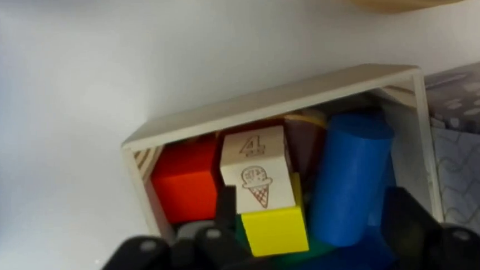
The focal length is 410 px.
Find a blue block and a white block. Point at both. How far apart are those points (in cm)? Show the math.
Blue block: pixel (358, 138), depth ≈ 18.3 cm
White block: pixel (255, 163), depth ≈ 18.1 cm
Difference in the image plane ≈ 4.8 cm
Depth difference = 18.3 − 18.1 = 0.2 cm
Distance = √(difference in the image plane² + depth difference²) = √(4.8² + 0.2²) = 4.8 cm
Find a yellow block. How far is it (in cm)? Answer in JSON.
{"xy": [274, 227], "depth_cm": 19.5}
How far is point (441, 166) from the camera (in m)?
0.184
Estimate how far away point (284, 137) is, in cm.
20.1
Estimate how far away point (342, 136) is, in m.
0.188
